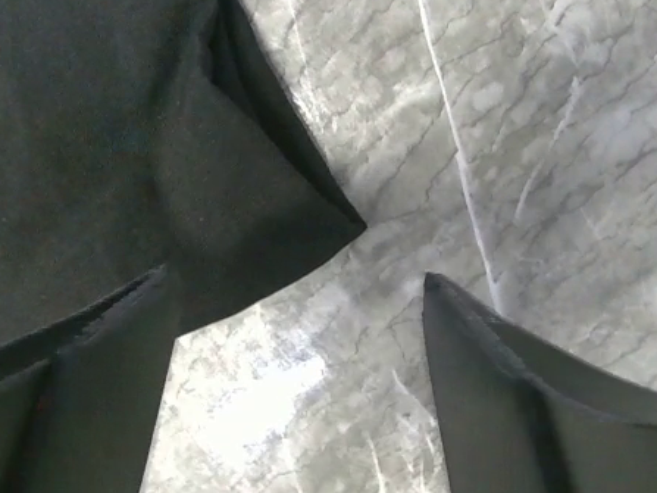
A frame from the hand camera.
Looking through the camera, the spot at (121, 149) is about 171 millimeters away.
Seen from the camera, the spot at (290, 125) lies at a depth of 178 millimeters.
The spot at (325, 196) is at a depth of 179 millimeters.
From the viewpoint, the spot at (610, 334) is farther than the spot at (438, 343) by approximately 55 millimeters.
In camera coordinates, the spot at (424, 165) has a depth of 181 millimeters.
